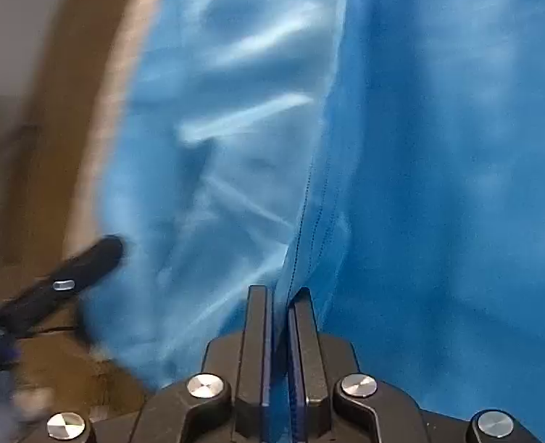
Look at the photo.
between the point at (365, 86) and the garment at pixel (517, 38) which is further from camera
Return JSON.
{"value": "point at (365, 86)"}
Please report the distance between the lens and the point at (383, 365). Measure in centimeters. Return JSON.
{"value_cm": 17.2}
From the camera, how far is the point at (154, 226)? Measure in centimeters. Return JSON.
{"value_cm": 30.6}
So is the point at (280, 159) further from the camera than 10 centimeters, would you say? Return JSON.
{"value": true}
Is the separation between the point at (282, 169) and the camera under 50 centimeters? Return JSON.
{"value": true}
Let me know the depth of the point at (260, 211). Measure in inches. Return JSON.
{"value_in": 9.0}
